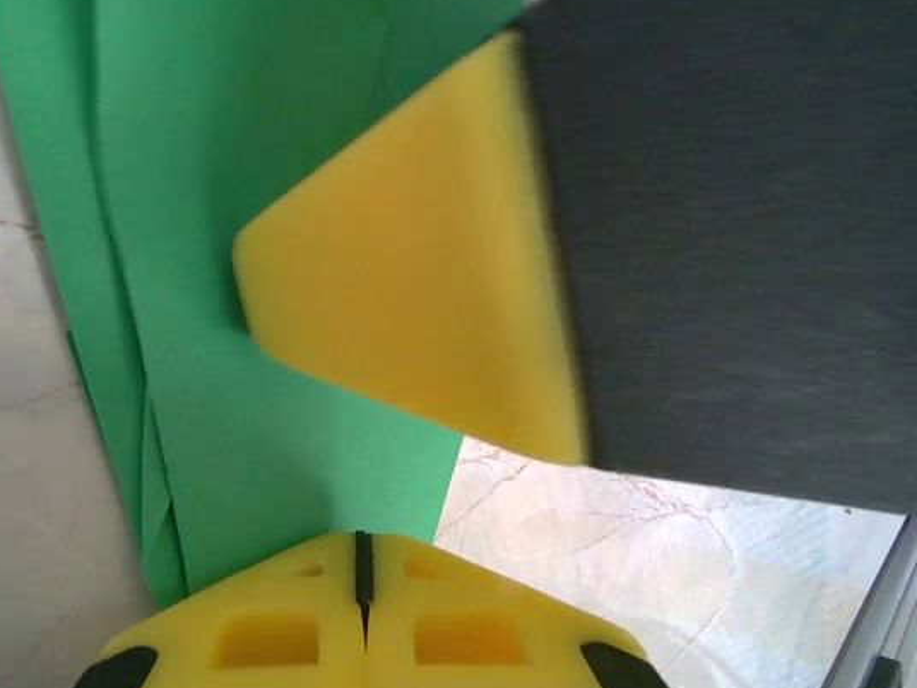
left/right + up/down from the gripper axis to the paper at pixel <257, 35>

left 1.3 centimeters and up 6.8 centimeters

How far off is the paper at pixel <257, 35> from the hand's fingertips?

7.2 centimeters

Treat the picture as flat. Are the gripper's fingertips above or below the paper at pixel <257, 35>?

below

